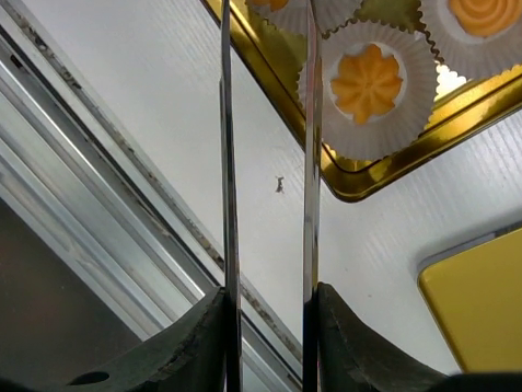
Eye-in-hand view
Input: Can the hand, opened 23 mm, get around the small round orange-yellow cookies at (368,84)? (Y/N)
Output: N
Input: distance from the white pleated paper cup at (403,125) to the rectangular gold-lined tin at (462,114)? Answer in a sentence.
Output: The distance of the white pleated paper cup at (403,125) from the rectangular gold-lined tin at (462,114) is about 41 mm.
